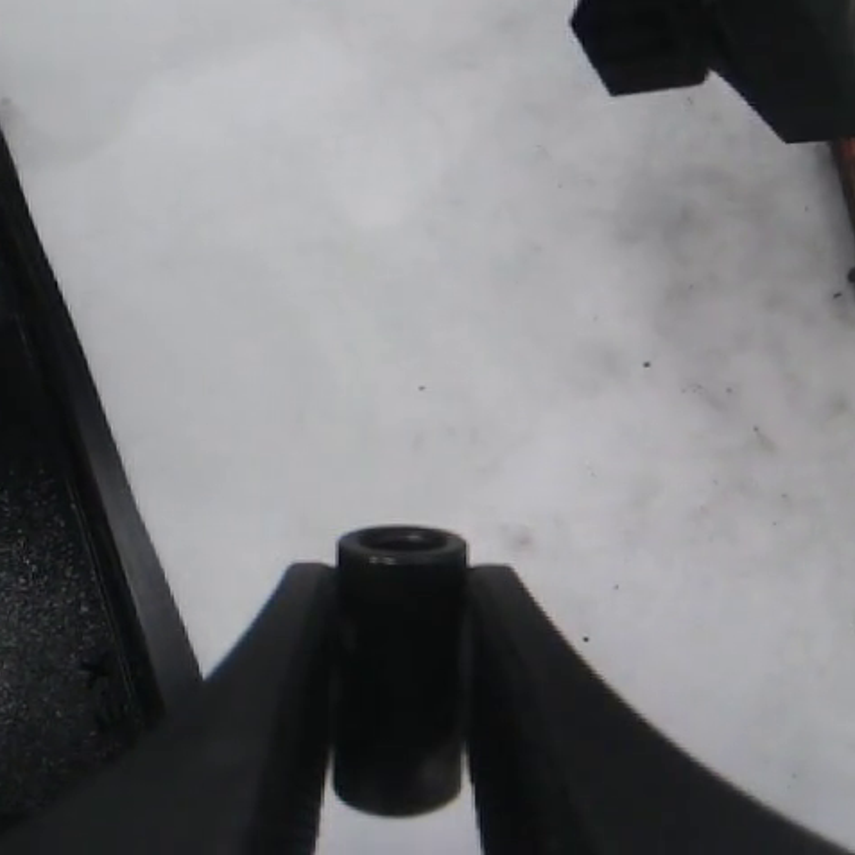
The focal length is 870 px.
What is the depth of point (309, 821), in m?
0.095
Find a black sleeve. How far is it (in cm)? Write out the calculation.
Position in the image: (400, 664)
Edge pixels: (400, 816), (403, 526)
Apparent span = sqrt((403 - 400)^2 + (816 - 526)^2) = 290 px
Real span: about 3.5 cm
Depth = focal length * real span / apparent span = 870 * 3.5 / 290 = 10.5 cm
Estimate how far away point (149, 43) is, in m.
0.373
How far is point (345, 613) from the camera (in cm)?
10.9
